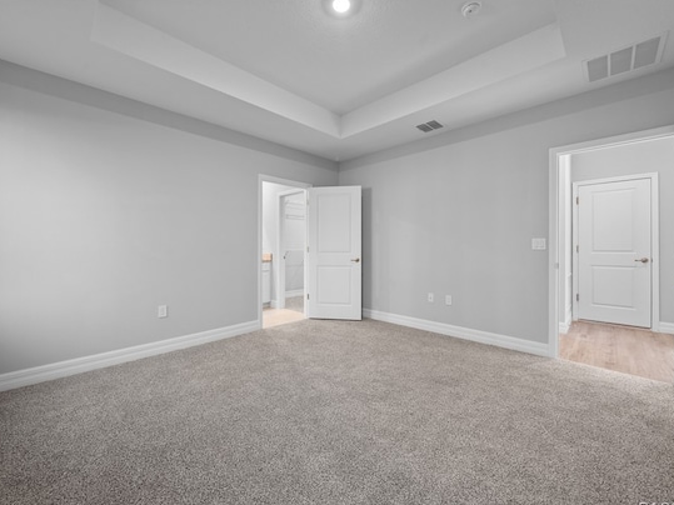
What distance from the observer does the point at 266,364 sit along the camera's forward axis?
121 inches

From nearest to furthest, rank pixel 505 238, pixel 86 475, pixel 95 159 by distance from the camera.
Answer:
pixel 86 475 < pixel 95 159 < pixel 505 238

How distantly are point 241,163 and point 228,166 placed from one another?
0.67ft

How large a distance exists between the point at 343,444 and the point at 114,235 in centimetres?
275

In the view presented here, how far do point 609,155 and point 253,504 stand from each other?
6.01 metres

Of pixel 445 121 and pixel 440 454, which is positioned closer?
pixel 440 454

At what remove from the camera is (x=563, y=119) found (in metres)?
3.24

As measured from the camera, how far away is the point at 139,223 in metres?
3.21

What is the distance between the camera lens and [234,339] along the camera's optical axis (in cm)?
387

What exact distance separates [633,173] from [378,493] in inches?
216

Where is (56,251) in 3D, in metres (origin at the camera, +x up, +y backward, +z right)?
(0.00, -2.72, -2.36)

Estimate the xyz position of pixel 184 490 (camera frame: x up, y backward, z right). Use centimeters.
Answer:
(-108, -146, -69)

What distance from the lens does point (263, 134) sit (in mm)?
4109

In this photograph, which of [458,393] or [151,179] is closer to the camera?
[458,393]

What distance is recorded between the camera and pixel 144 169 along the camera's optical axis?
325 cm

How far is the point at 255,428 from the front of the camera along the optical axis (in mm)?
1978

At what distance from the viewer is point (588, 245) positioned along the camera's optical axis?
5.03m

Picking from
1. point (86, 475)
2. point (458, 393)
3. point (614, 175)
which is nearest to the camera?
point (86, 475)

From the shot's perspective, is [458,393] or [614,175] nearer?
[458,393]

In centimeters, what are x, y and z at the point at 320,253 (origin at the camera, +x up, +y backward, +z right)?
(-1, -501, -26)

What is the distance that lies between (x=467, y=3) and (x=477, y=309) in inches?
116

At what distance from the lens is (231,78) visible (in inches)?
122

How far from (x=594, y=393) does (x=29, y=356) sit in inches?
174
